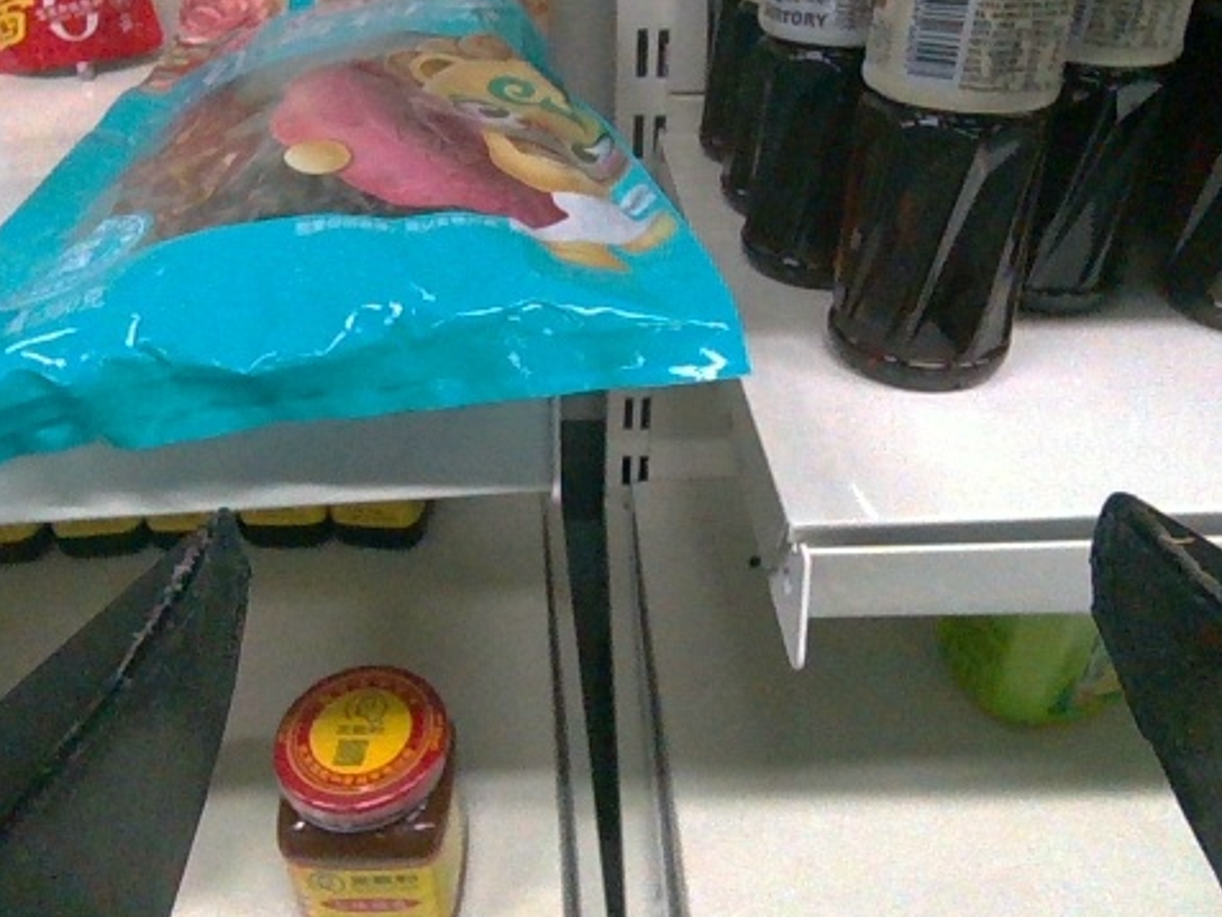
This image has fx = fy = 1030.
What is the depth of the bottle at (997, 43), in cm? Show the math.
Physical span ≈ 5.6 cm
Opposite edges: (875, 19), (1064, 56)
Span in pixels = sqrt((1064 - 875)^2 + (56 - 19)^2) = 193 px
Distance from the camera = focal length * physical span / span in pixels = 1030 * 5.6 / 193 = 29.9 cm
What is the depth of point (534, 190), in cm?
29.6
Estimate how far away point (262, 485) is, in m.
0.277
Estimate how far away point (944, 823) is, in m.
0.500
